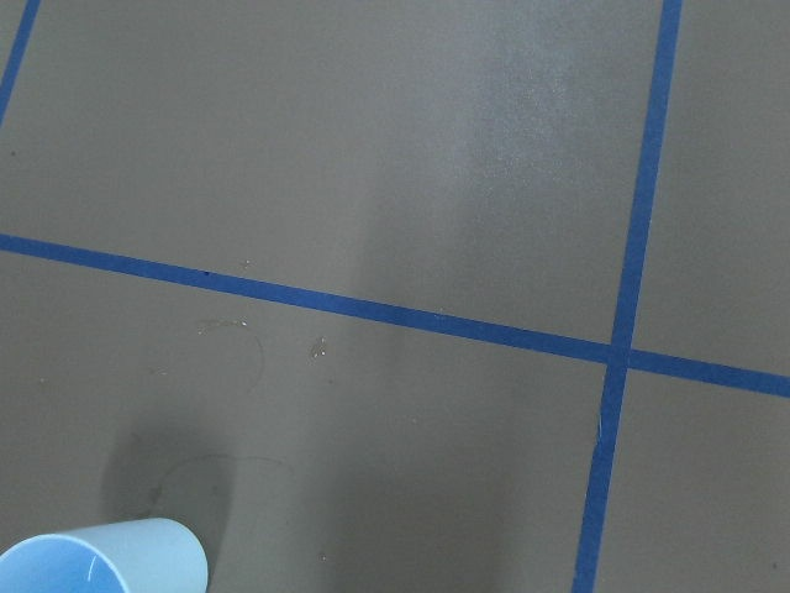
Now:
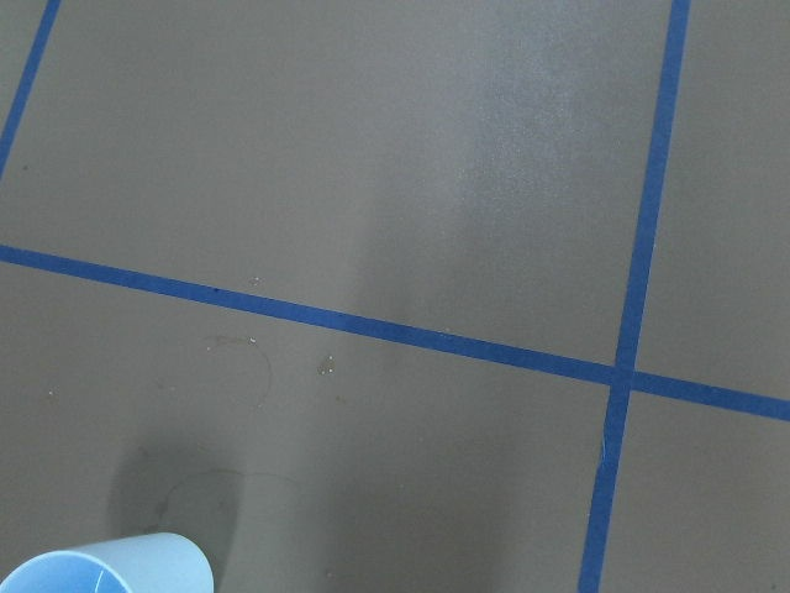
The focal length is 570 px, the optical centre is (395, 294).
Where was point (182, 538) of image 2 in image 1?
[175, 523]
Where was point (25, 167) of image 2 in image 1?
[13, 153]
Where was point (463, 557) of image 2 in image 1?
[459, 539]
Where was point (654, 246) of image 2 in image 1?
[651, 222]
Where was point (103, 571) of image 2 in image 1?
[95, 557]
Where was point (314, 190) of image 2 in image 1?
[304, 171]
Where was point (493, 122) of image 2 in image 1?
[485, 99]
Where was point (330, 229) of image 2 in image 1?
[321, 210]
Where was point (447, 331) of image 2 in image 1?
[440, 312]
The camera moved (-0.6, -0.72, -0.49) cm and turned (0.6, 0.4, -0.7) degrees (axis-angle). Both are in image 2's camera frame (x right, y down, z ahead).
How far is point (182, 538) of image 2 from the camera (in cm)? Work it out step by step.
In image 1: (175, 523)
Lens distortion: small
With the camera's turn undone = (175, 523) rotated by (-0.6, -0.4, 0.7) degrees = (167, 528)
Parallax in x = 167 - 182 = -15 px
Pixels from centre = 167 - 395 = -228 px
Depth = (focal length * move right - pixels from centre * move ahead) / parallax = (570 * (-0.6) - (-228) * (-0.49)) / (-15) = (-342 - 111.72) / (-15) = -453.72 / (-15) = 30.2 cm
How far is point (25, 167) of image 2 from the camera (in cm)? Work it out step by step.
In image 1: (13, 153)
Lens distortion: small
With the camera's turn undone = (13, 153) rotated by (-0.6, -0.4, 0.7) degrees = (10, 154)
Parallax in x = 10 - 25 = -15 px
Pixels from centre = 10 - 395 = -385 px
Depth = (focal length * move right - pixels from centre * move ahead) / parallax = (570 * (-0.6) - (-385) * (-0.49)) / (-15) = (-342 - 188.65) / (-15) = -530.65 / (-15) = 35.4 cm
